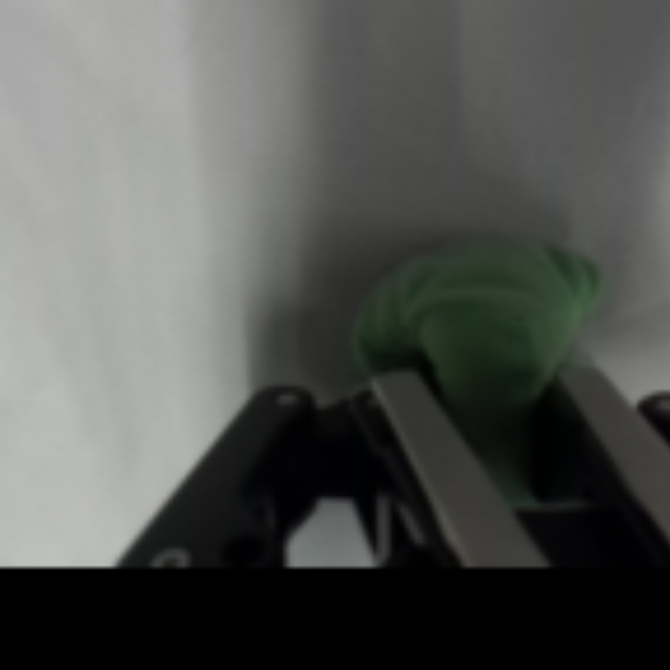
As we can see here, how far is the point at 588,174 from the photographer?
0.509ft

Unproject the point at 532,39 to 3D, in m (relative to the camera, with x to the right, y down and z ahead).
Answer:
(0.053, -0.080, 0.143)

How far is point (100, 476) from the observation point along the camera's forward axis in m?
0.194

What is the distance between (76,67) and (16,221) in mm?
47

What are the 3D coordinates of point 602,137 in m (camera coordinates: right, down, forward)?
(0.076, -0.056, 0.151)

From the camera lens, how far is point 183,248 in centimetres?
16.6

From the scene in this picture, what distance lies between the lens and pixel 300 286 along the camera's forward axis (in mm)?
169

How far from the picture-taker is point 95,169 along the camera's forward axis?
0.519 feet

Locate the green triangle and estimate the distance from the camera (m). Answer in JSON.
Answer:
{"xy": [481, 323], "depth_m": 0.121}

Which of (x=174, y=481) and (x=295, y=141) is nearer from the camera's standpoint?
(x=295, y=141)

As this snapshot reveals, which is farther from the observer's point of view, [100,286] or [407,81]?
[100,286]

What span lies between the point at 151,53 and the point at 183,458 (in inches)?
4.86

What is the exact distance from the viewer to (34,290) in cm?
17.1

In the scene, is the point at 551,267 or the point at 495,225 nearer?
the point at 551,267

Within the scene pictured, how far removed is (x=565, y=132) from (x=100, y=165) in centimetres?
13.1

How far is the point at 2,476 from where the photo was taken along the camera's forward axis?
0.638 feet

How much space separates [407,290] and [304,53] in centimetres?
7.0

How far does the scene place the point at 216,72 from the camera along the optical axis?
0.148 metres
